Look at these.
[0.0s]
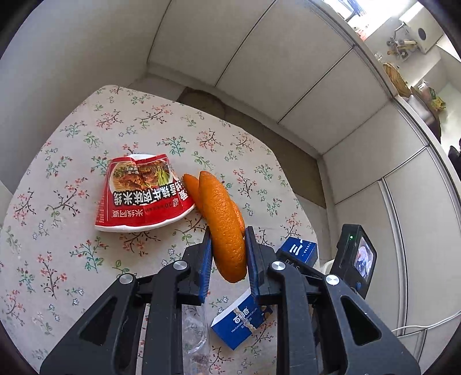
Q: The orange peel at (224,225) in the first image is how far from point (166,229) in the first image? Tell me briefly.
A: About 5.9in apart.
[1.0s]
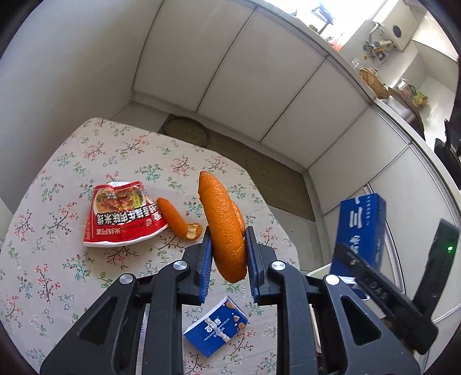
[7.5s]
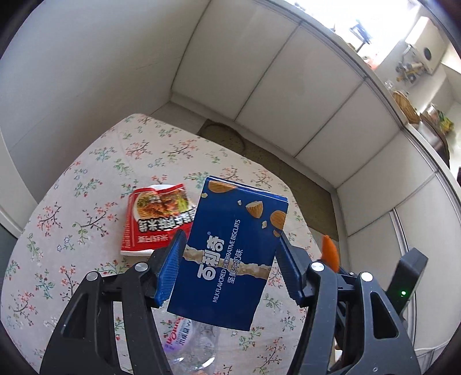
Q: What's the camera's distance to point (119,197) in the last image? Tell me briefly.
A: Roughly 9.4in from the viewpoint.
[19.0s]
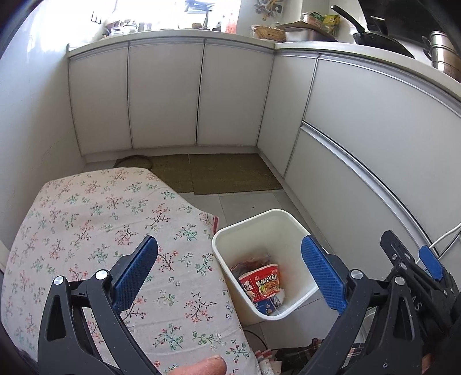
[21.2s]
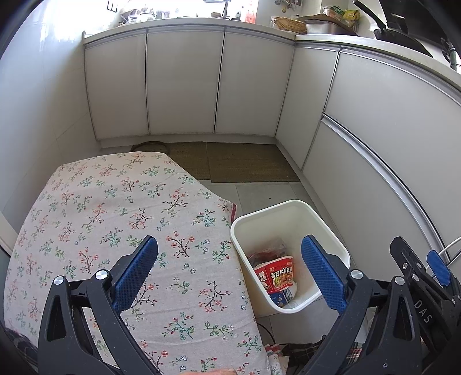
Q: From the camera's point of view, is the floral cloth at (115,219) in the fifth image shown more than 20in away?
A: no
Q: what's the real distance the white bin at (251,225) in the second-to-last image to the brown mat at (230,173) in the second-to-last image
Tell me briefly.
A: I get 24.3in.
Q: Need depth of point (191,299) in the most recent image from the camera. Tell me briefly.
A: It's 9.2in away.
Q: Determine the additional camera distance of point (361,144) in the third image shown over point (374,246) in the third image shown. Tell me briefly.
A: It's 7.4in deeper.
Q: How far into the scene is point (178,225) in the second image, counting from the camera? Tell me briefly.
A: 10.7in from the camera.
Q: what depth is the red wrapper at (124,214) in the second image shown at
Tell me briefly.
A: Approximately 8.3in.
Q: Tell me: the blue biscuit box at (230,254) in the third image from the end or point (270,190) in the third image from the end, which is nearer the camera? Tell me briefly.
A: The blue biscuit box at (230,254) in the third image from the end, it seems.
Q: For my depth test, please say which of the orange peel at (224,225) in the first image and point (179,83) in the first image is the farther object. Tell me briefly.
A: Point (179,83) in the first image sits farther back.
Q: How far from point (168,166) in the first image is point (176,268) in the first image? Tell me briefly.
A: 6.5in
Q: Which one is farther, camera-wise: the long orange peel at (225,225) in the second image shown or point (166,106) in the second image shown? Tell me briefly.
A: Point (166,106) in the second image shown, I'd say.
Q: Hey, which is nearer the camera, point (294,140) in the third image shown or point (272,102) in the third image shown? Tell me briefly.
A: Point (272,102) in the third image shown, by the look of it.
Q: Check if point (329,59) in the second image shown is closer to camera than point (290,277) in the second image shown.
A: no
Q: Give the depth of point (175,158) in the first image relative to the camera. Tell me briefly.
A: The camera is 10.8in from point (175,158) in the first image.
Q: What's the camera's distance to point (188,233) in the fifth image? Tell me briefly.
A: Point (188,233) in the fifth image sits about 12.8in away.
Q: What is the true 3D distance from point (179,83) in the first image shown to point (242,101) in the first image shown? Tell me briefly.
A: The distance is about 14.2in.
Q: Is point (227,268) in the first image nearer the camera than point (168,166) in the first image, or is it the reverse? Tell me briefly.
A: Point (227,268) in the first image is in front.
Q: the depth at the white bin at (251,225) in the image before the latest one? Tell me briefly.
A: 16.2in from the camera.
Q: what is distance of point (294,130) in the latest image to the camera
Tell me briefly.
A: Depth: 34.1in.
